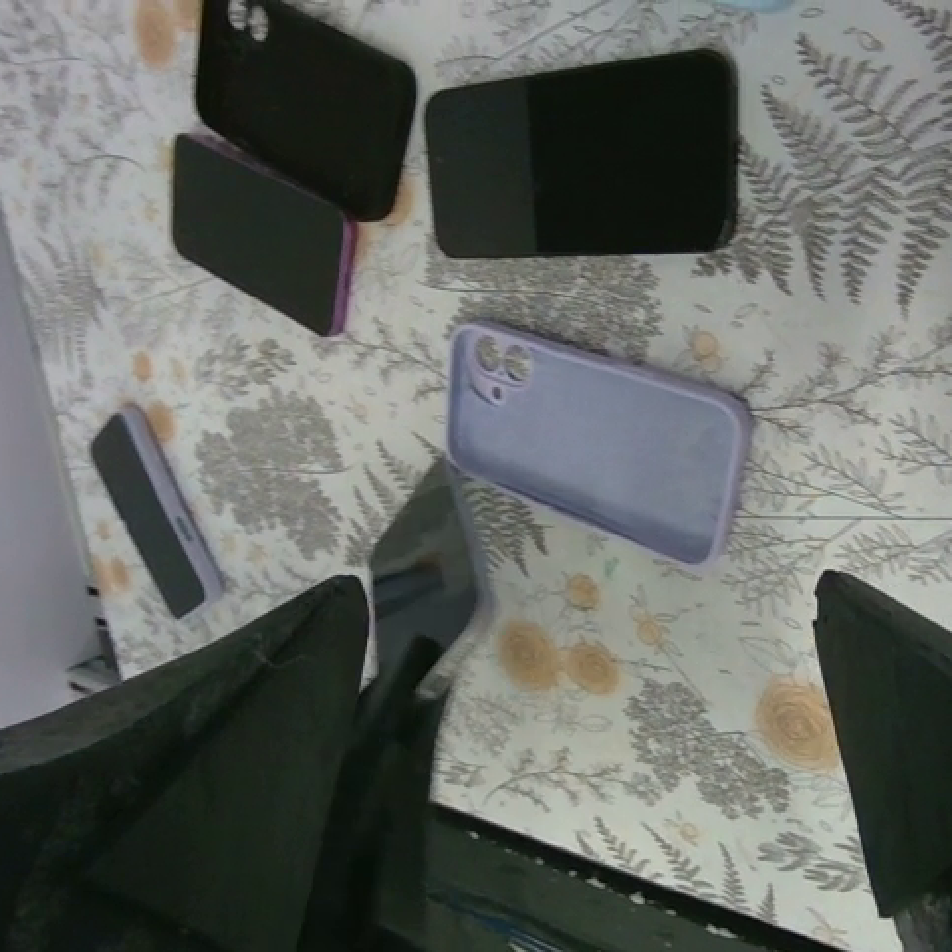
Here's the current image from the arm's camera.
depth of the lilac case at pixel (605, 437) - 37.5 centimeters
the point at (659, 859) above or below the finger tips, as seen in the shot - Below
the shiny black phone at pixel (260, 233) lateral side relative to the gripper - Left
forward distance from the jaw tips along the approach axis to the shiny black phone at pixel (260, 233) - 32.0 centimeters
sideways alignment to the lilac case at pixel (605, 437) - 0.6 centimeters to the right
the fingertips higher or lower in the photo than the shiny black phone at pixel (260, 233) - Lower
